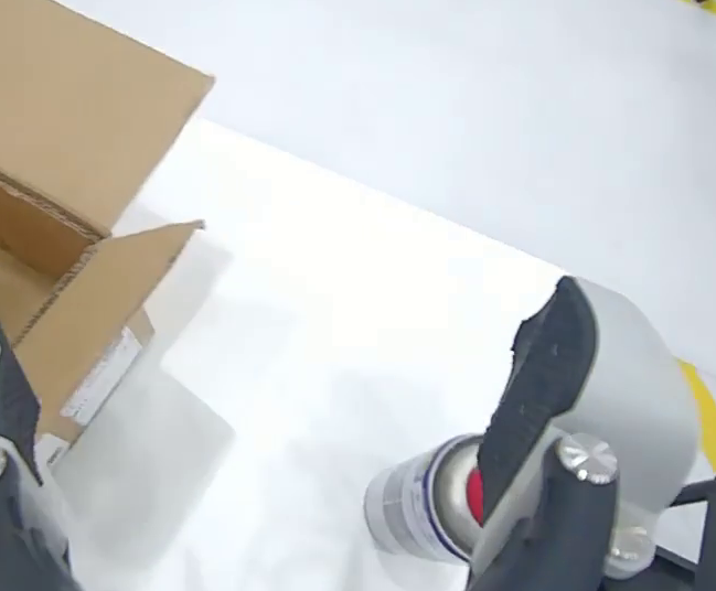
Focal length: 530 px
Query: If you measured straight from the surface at x=250, y=133 to the surface at x=560, y=589 with a ruler, what would you get, in metres? Round it. Number only.
Result: 1.41
Query: Work out how far the surface at x=552, y=46 is from the surface at x=401, y=500. In metres, please. Round it. Number only.
Result: 1.73
Query: Give me the depth of the surface at x=250, y=133. In metres, please. Round it. Number only.
Result: 1.36
Query: the surface at x=560, y=589 further than 0.04 metres from cam
Result: Yes
Query: between the surface at x=552, y=46 and the surface at x=14, y=427 which is further from camera
Result: surface at x=552, y=46
